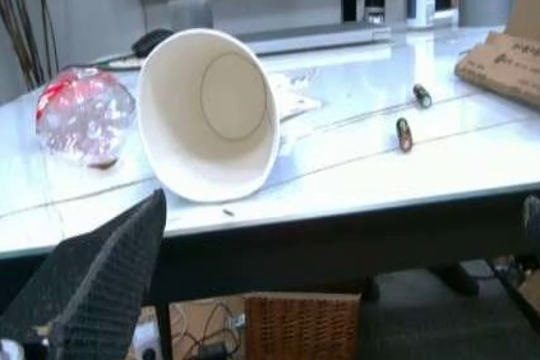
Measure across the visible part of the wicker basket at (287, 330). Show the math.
True size ≈ 29.1 cm
Endpoints: (247, 329), (357, 332)
Size in the image = √((357 - 247)² + (332 - 329)²) = 110 px
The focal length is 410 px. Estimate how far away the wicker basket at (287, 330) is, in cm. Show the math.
Distance = focal length · true size / size in the image = 410 · 29.1 / 110 = 108.5 cm
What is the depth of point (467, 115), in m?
0.383
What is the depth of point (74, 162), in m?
0.362
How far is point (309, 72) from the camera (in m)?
0.587
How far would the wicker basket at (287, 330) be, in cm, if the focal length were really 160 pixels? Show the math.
Distance = focal length · true size / size in the image = 160 · 29.1 / 110 = 42.3 cm
